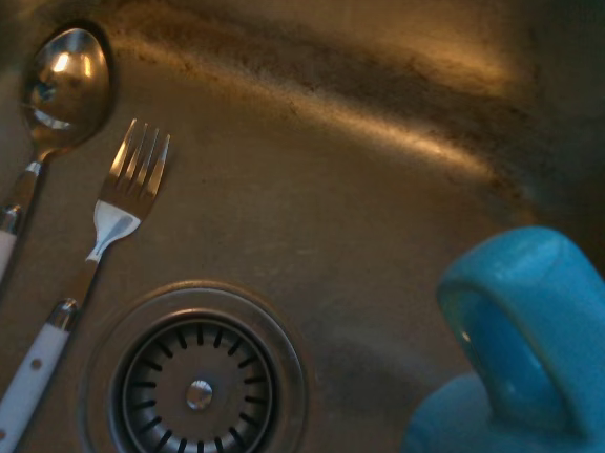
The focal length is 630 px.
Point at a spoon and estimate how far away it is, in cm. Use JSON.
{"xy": [22, 187], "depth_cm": 35.1}
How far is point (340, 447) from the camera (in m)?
0.329
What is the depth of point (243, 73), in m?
0.360
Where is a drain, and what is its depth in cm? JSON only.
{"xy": [197, 390], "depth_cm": 34.0}
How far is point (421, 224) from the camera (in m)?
0.350
